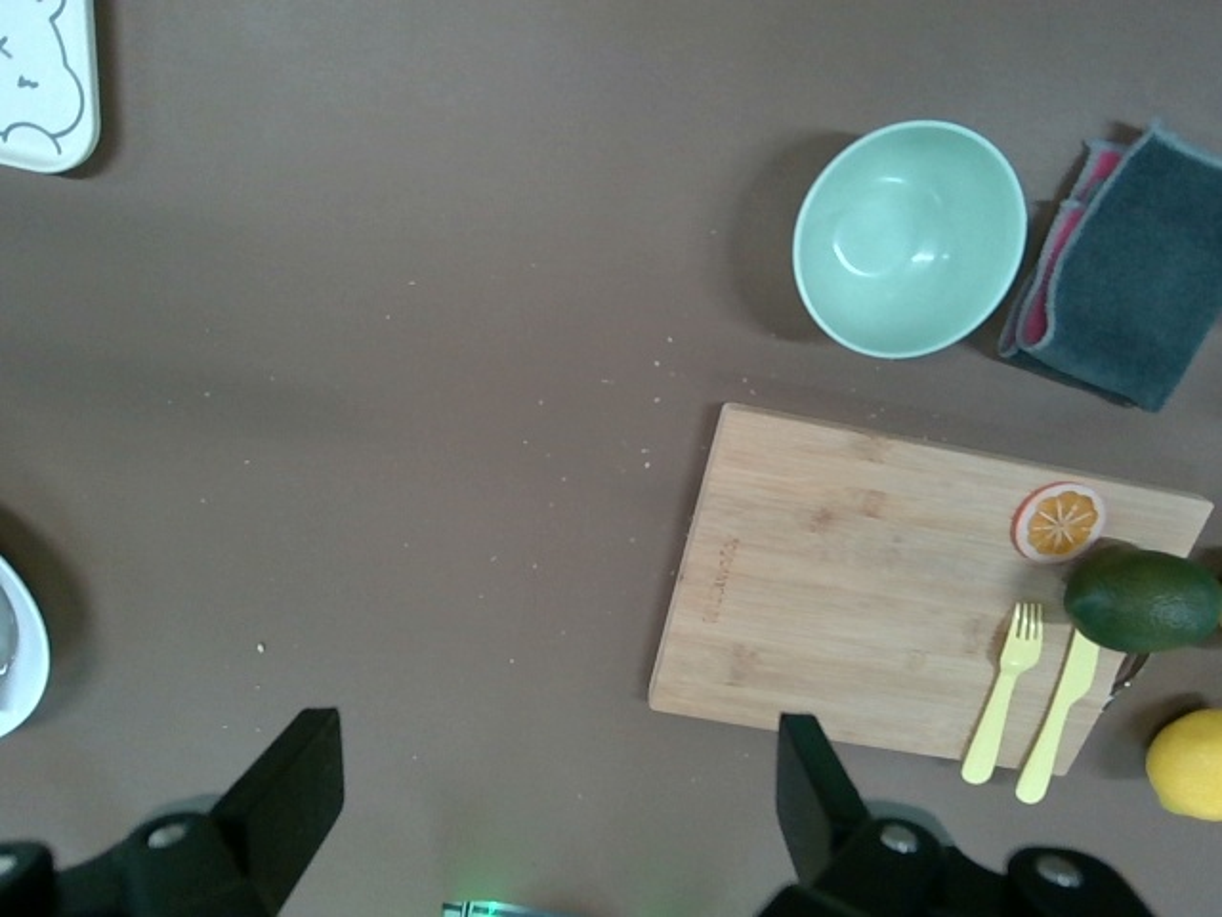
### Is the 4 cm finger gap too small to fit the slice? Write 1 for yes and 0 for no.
1

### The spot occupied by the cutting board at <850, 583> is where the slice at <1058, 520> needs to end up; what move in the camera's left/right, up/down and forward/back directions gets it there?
left 12.8 cm, then down 4.5 cm, then forward 2.6 cm

